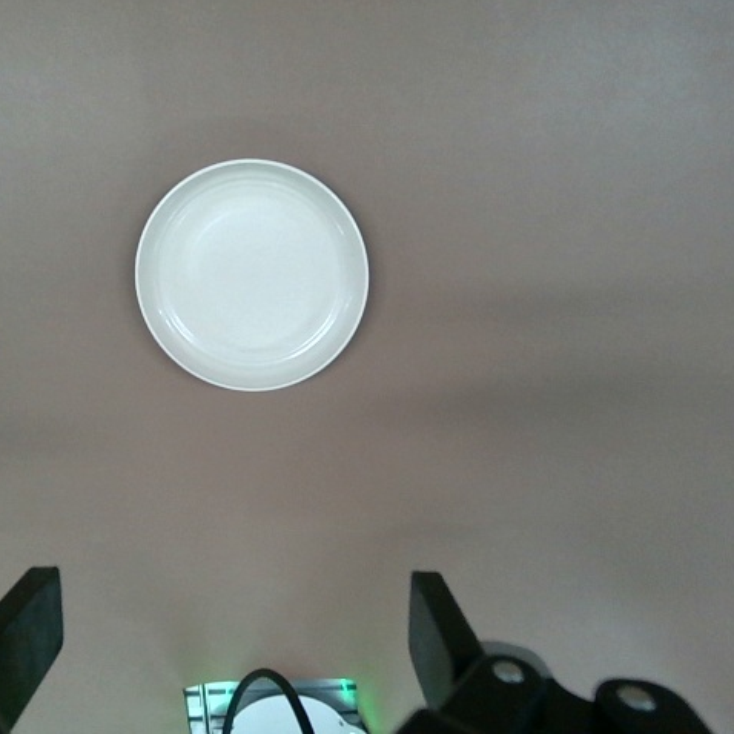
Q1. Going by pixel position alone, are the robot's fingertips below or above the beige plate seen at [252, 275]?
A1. Below.

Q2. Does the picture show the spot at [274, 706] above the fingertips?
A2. No.

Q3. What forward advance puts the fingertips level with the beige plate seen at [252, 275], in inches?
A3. About 14.8 inches.

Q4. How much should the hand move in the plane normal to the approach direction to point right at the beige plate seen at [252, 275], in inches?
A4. 0.4 inches to the left / 3.9 inches up.

